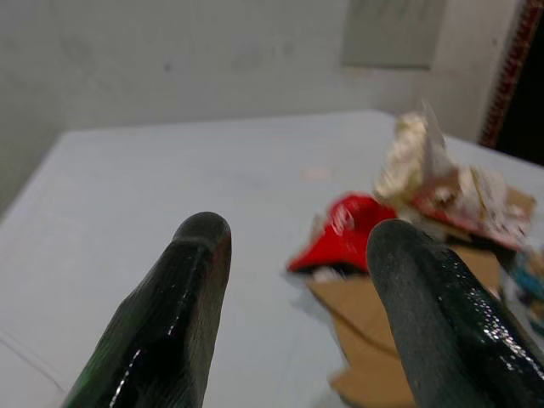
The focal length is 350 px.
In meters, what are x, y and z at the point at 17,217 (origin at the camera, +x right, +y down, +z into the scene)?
(-0.282, 0.012, 0.368)

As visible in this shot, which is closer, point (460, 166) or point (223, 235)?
point (223, 235)

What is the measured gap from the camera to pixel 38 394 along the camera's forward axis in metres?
0.187

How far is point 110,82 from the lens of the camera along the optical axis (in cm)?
84.1

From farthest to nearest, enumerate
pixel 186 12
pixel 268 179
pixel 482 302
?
pixel 186 12 > pixel 268 179 > pixel 482 302

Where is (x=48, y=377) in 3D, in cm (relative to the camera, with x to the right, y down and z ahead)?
(-13.2, 9.9, 19.6)

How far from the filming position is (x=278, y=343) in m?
0.222

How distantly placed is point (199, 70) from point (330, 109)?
353 millimetres

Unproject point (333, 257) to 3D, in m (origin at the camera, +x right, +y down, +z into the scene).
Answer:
(0.046, 0.041, 0.267)

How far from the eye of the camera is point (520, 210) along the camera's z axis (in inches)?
15.00

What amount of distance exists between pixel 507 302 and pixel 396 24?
2.754 feet

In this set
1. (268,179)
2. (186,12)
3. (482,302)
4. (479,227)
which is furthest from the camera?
(186,12)

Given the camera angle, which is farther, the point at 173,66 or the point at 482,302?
the point at 173,66

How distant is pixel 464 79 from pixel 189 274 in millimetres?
1180

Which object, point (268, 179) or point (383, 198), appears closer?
point (383, 198)

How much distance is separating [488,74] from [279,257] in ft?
3.555

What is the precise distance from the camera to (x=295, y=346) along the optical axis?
22.1 cm

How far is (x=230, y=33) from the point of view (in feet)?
2.720

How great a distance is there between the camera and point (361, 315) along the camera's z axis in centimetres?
23.3

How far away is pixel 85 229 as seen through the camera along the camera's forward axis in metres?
0.347

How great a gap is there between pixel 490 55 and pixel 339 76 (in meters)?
0.508

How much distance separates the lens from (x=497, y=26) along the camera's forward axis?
3.211 feet

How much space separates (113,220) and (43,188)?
0.506ft
